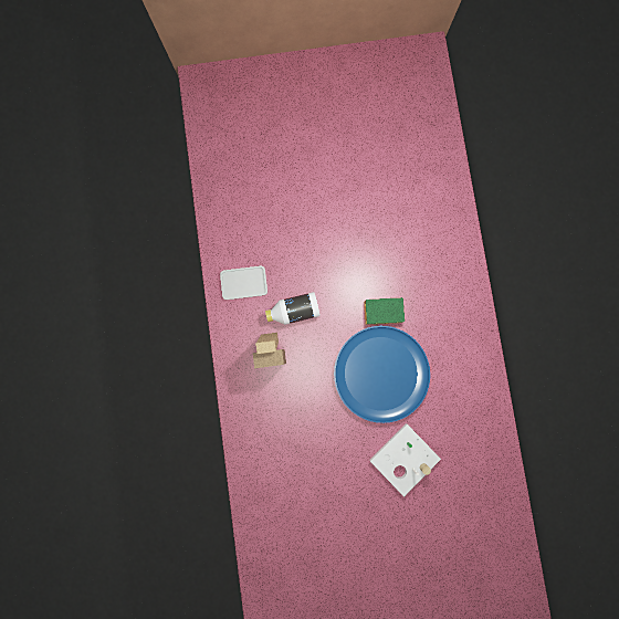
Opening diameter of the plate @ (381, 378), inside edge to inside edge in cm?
24 cm
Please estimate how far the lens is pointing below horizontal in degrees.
85°
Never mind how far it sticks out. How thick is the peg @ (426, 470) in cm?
2 cm
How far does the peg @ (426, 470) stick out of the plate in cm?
3 cm
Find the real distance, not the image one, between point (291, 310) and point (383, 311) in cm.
24 cm
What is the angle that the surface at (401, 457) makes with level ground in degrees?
1°
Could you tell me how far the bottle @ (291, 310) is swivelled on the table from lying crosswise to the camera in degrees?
14°
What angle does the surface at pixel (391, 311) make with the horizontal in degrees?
0°
